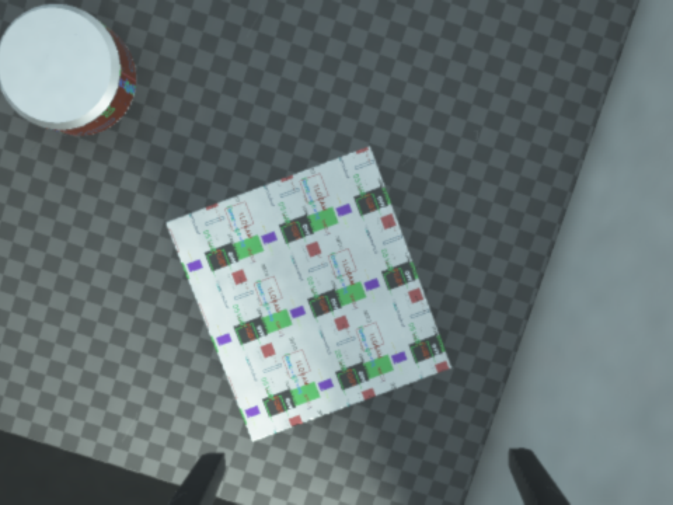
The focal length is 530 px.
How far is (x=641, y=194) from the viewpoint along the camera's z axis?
301mm

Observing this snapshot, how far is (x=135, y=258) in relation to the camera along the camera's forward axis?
0.419 metres

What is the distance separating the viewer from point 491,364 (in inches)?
16.05

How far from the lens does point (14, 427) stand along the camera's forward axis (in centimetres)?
43.2

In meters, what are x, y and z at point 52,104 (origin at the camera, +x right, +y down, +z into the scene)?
(-0.194, -0.101, 0.379)

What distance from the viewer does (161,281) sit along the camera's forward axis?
0.419 metres

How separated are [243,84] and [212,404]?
24.7 centimetres

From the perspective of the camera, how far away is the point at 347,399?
0.368m

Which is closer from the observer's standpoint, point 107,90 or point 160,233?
point 107,90

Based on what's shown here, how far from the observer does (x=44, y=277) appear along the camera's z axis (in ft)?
1.390

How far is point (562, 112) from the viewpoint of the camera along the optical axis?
1.288 ft

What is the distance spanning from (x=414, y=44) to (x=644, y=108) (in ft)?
0.548

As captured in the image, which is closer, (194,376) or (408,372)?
(408,372)

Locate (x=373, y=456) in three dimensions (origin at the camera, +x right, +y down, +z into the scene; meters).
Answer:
(0.030, 0.161, 0.418)

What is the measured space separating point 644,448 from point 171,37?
40.1 cm

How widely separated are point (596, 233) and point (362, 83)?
0.656 feet

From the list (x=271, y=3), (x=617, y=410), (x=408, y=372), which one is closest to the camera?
(x=617, y=410)
